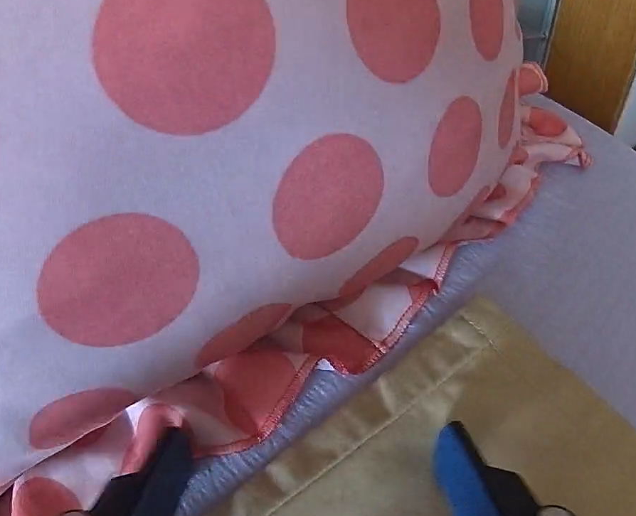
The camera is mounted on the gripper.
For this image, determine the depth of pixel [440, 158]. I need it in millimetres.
100 millimetres, roughly.

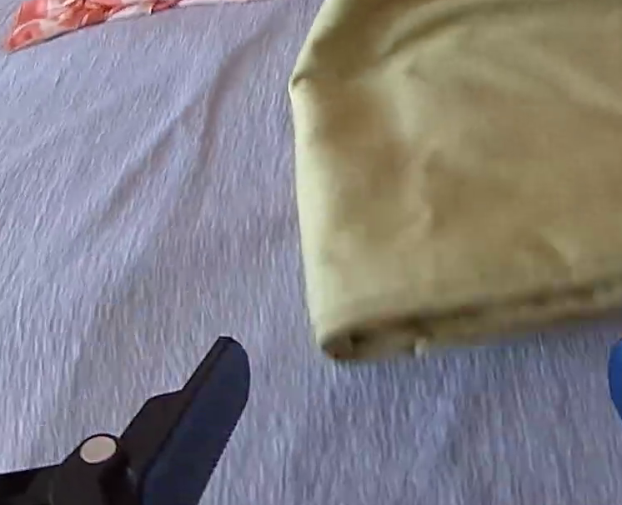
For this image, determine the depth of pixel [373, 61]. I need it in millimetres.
219 millimetres, roughly.

